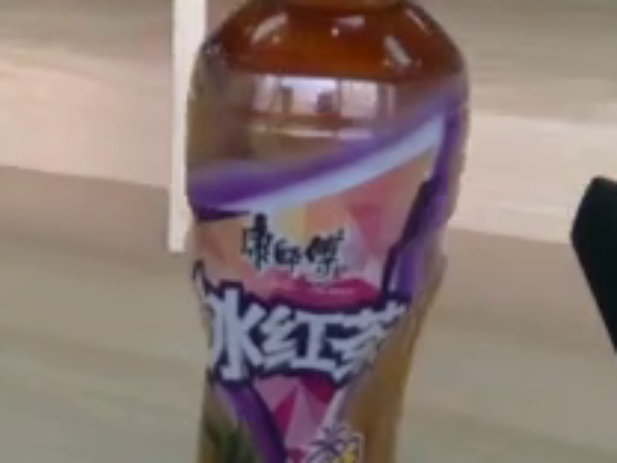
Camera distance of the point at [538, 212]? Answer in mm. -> 600 mm.
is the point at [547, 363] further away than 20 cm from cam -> Yes.
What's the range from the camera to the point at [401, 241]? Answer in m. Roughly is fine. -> 0.22 m.
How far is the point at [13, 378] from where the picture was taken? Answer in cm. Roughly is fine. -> 43 cm.
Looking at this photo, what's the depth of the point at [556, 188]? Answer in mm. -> 593 mm.
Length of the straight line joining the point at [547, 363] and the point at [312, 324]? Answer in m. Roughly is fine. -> 0.27 m.
